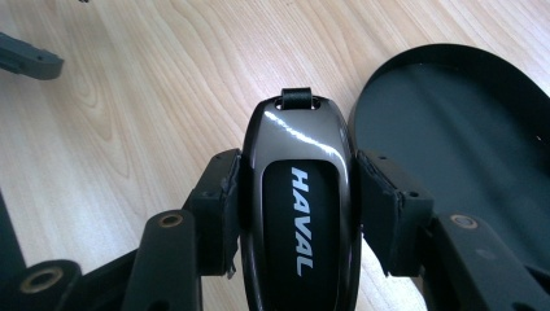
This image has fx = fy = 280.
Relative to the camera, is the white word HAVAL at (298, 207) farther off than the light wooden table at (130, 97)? Nope.
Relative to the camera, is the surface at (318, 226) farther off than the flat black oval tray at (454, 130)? Nope.
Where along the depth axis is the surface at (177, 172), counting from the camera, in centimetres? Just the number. 24
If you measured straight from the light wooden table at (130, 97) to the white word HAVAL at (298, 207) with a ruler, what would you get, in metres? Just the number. 0.23
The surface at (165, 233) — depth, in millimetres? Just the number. 62
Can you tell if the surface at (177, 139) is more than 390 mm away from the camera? Nope.
